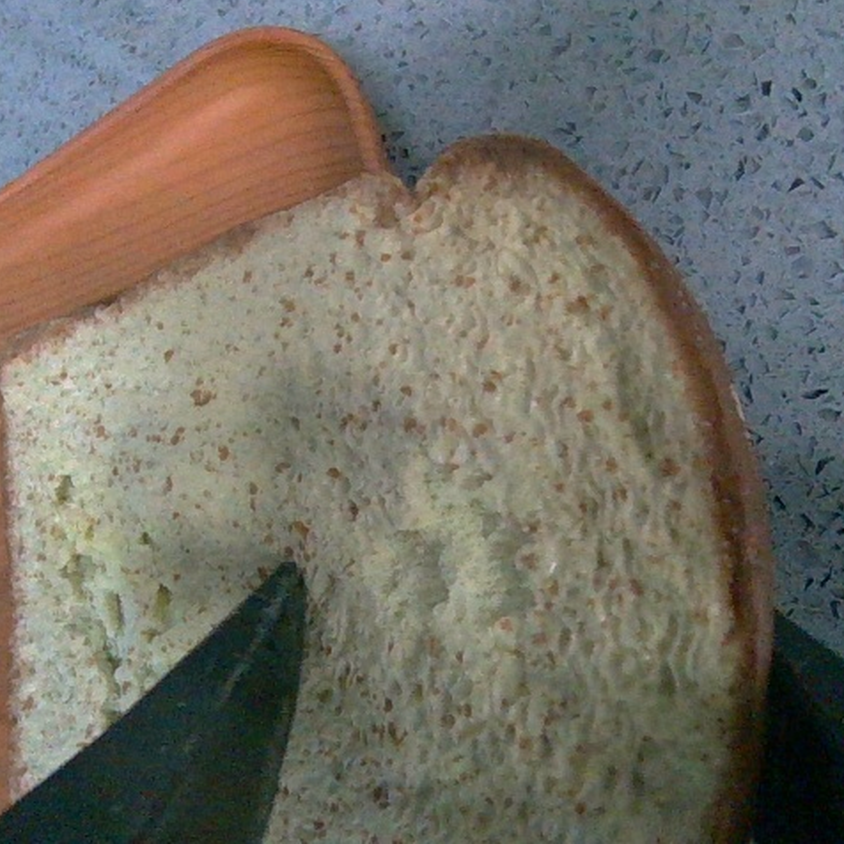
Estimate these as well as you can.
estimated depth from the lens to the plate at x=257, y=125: 150 millimetres.
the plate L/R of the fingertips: Left.
